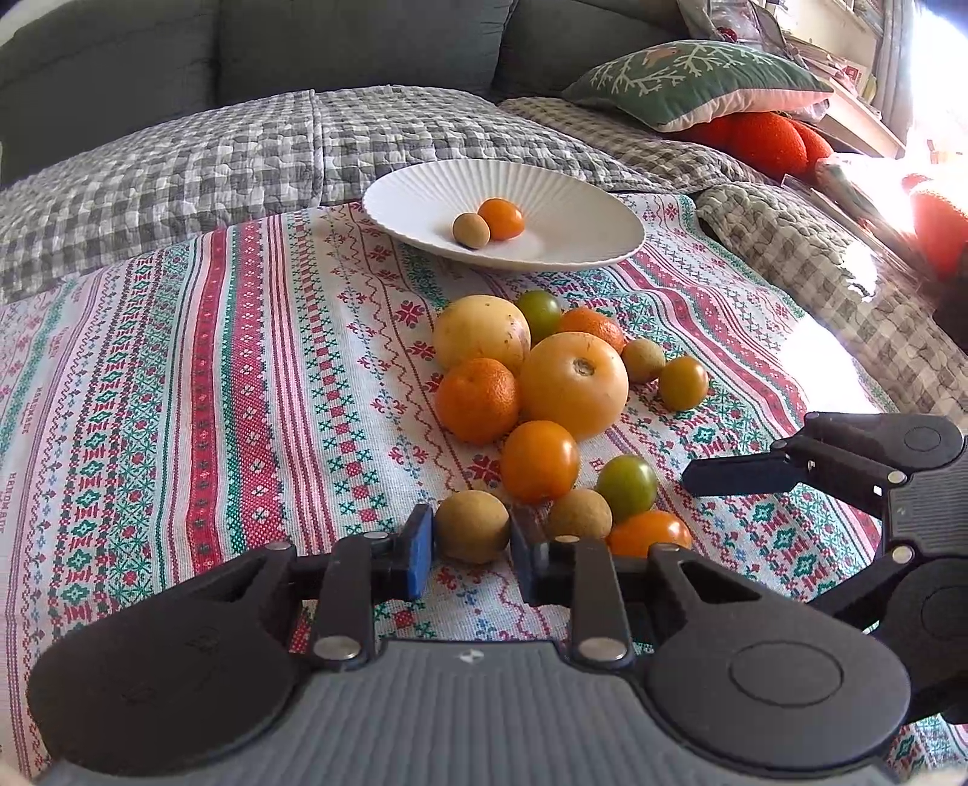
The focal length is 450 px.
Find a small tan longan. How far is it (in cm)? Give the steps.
Pixel: (473, 527)
Edges: (472, 490), (472, 565)
Apparent size = 565 − 490 = 75 px
Real size ≈ 2.6 cm
Depth = focal length × real size / apparent size = 450 × 2.6 / 75 = 15.6 cm
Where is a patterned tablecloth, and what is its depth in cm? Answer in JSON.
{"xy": [181, 394], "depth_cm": 20.1}
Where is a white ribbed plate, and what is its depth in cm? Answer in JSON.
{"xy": [423, 188], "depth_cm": 34.4}
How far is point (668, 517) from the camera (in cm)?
15.7
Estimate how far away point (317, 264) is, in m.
0.283
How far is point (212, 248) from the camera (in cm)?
29.6
